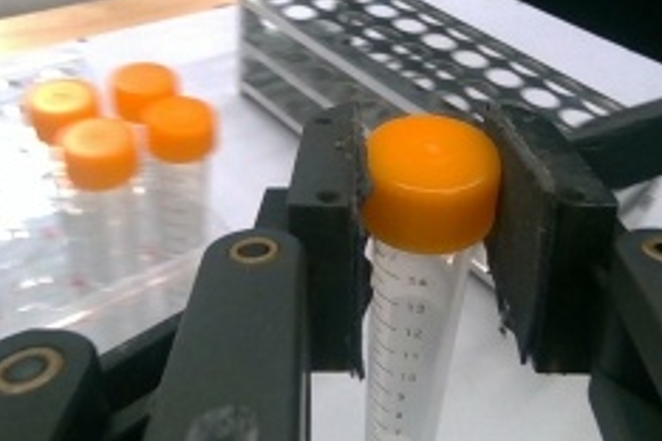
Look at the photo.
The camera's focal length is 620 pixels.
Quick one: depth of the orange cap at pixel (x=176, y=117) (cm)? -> About 17.8 cm
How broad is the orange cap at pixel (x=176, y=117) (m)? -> About 0.018 m
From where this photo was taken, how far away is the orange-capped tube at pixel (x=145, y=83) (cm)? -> About 19.0 cm
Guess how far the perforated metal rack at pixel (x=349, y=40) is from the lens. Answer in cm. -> About 33.9 cm
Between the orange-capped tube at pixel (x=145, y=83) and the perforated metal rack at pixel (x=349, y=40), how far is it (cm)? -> About 16.6 cm
